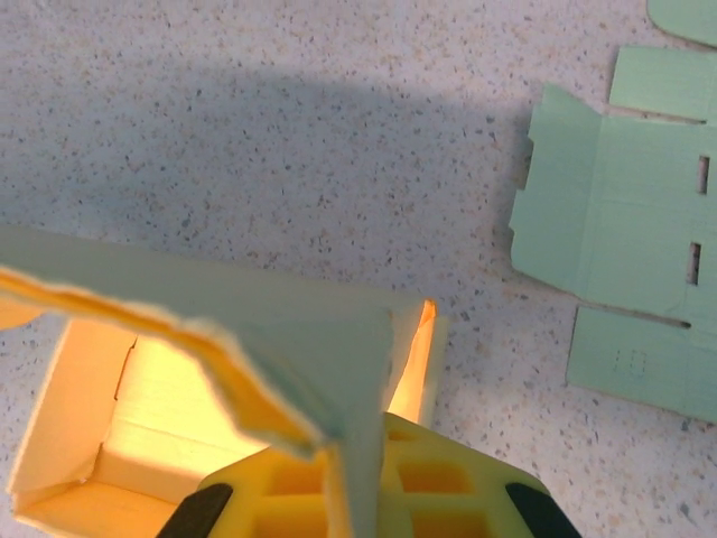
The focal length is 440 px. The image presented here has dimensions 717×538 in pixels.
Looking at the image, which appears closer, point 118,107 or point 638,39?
point 638,39

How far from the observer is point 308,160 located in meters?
0.237

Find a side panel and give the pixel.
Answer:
(324, 369)

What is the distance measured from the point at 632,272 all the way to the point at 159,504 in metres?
0.236

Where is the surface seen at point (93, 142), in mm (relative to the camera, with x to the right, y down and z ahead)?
(-160, -79, 261)

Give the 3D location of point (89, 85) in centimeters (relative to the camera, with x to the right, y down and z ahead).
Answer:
(-17.2, -11.9, 27.5)

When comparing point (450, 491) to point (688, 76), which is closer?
point (450, 491)

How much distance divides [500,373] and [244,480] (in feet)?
0.498

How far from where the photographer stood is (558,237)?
0.650ft

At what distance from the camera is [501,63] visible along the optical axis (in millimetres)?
239

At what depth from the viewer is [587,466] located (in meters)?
0.178

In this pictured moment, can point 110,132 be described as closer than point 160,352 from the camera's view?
No

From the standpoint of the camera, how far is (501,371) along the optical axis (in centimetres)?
19.4

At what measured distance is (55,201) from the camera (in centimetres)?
25.3

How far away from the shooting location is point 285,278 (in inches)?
8.61

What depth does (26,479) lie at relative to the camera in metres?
0.174

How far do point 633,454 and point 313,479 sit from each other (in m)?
0.165

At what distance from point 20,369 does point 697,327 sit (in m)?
0.324
